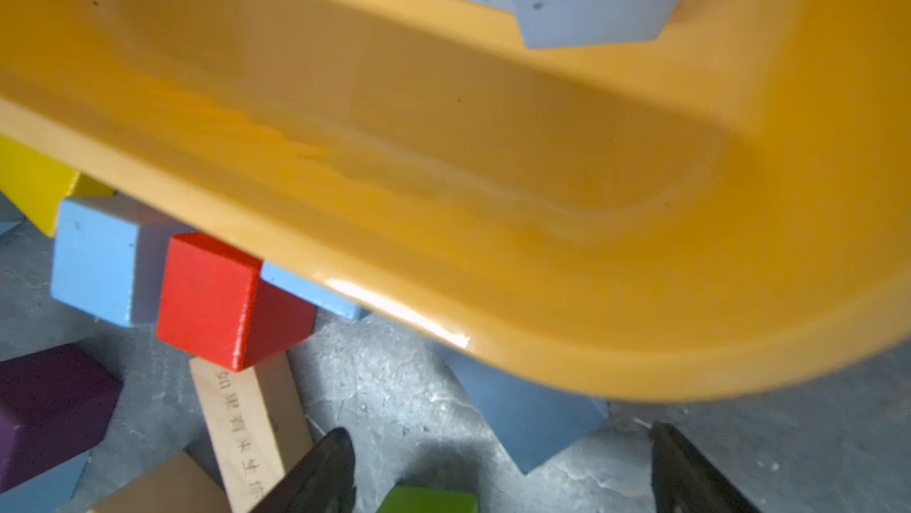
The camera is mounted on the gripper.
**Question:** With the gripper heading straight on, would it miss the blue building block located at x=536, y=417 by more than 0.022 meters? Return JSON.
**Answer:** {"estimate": false}

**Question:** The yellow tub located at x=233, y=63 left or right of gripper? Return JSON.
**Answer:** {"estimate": "left"}

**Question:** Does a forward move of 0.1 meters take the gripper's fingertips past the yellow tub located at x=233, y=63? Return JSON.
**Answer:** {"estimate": true}

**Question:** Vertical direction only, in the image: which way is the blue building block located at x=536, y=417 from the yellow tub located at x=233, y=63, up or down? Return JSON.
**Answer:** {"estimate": "down"}

